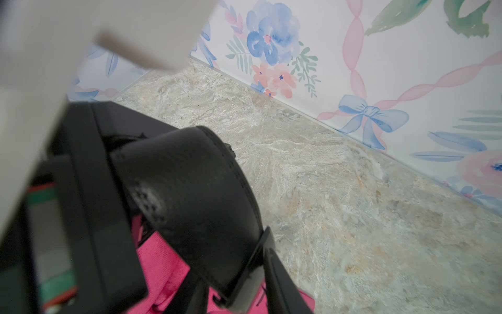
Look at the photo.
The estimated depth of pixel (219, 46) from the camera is 0.563 m.
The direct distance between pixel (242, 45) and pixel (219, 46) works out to 0.091 m.
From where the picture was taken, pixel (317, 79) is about 0.455 m away.
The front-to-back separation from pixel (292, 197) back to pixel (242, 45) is 0.110 m.
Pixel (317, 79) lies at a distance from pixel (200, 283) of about 0.503 m.
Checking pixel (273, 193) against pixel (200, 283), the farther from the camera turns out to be pixel (273, 193).
